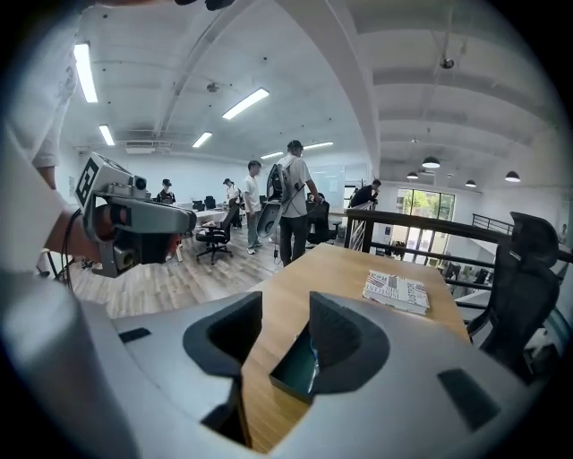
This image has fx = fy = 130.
Out of the printed leaflet at x=398, y=291 and the spot at pixel x=241, y=151, which one is the farther away? Reply in plain English.
It would be the spot at pixel x=241, y=151.
Compared with the spot at pixel x=238, y=261, is the spot at pixel x=223, y=168 farther from the camera? (Y/N)
Y
distance from the spot at pixel x=226, y=133 to the printed leaflet at x=398, y=291? Give it in cm. Reply in plain English.
Looks like 588 centimeters.
How far is the spot at pixel x=190, y=125 away from the spot at pixel x=238, y=261? Give it in cm. Reply in plain English.
Somewhere around 454 centimeters.
Which is closest to the camera between the spot at pixel x=226, y=133 and the spot at pixel x=387, y=168? Reply in plain English.
That's the spot at pixel x=226, y=133.
Estimate how far from the lens the spot at pixel x=223, y=281 is. Give it in cm. Reply in plain English.
Close to 165 centimeters.
Give the depth of the spot at pixel x=190, y=125 relative to the camera. Give it in cm. Reply in plain English.
Somewhere near 318 centimeters.
